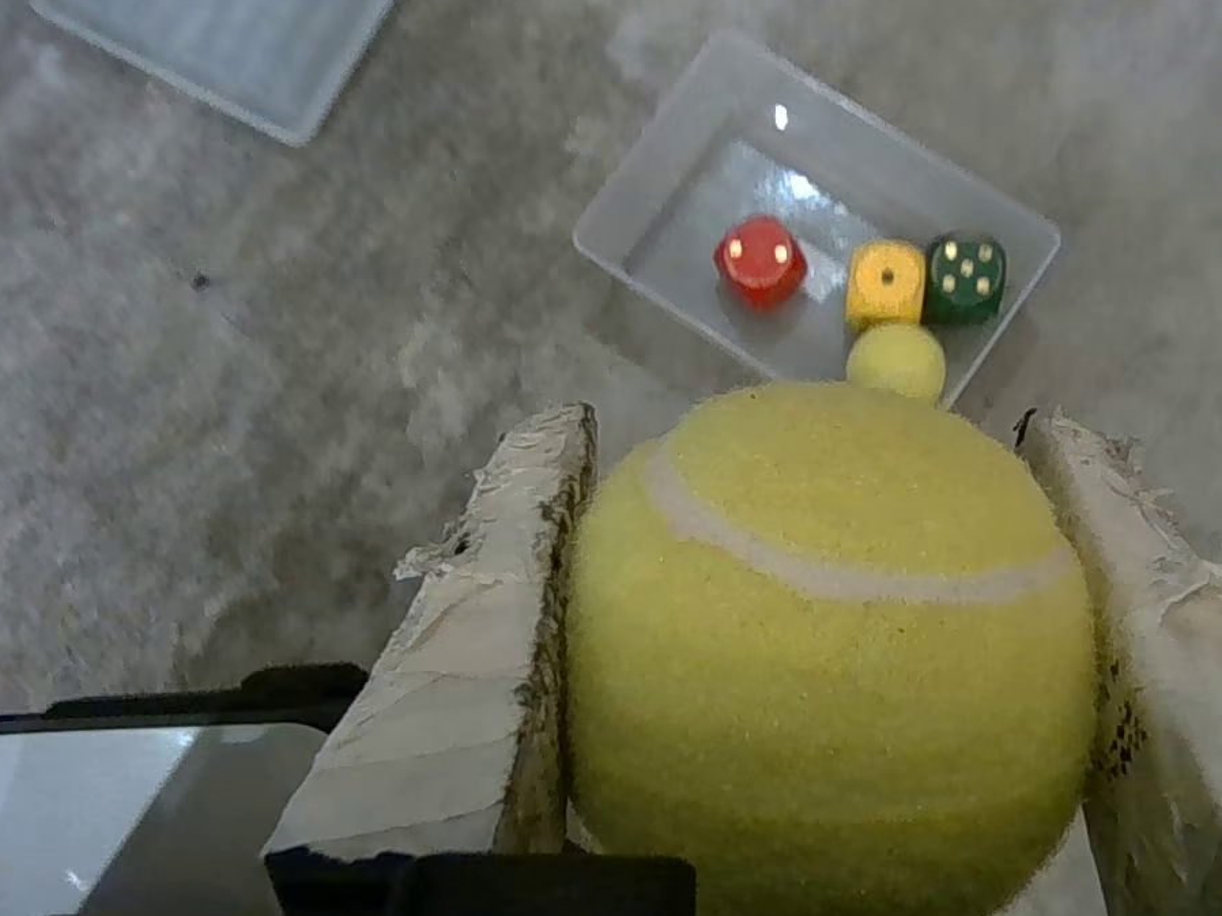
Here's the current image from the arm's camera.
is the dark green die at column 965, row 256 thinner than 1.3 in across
no
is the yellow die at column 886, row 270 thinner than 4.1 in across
yes
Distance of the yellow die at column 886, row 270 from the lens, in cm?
57.4 cm
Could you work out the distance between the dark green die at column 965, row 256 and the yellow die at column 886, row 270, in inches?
2.0 in
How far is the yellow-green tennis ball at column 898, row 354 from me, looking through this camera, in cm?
55.9 cm
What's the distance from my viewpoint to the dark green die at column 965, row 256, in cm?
56.9 cm
